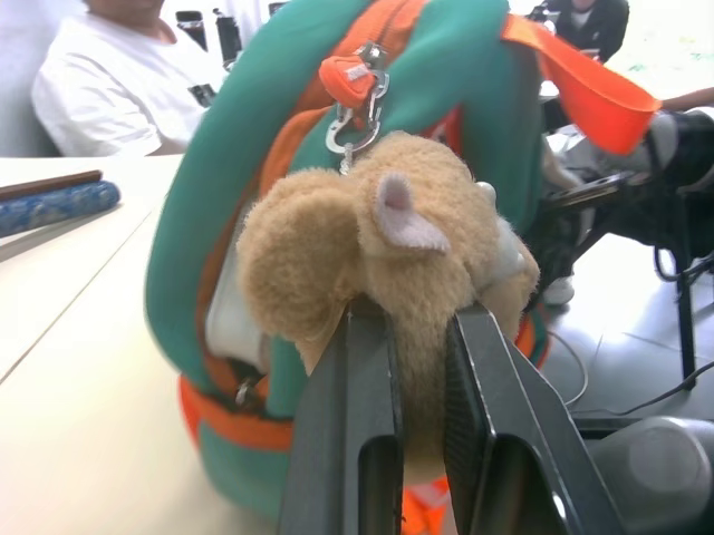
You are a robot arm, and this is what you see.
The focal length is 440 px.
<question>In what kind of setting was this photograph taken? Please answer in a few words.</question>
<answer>An indoor room with a pale table</answer>
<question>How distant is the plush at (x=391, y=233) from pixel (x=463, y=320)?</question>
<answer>1.9 cm.</answer>
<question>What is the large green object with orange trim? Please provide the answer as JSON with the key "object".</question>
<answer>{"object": "bag"}</answer>
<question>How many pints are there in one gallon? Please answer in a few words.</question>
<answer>Eight pints</answer>
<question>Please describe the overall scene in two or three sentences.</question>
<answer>A black two-jawed gripper is holding a tan plush toy that hangs from a metal clip in front of a green and orange bag. The bag stands beside a pale tabletop, on which a blue patterned object lies at the left. People and dark equipment are visible in the background.</answer>
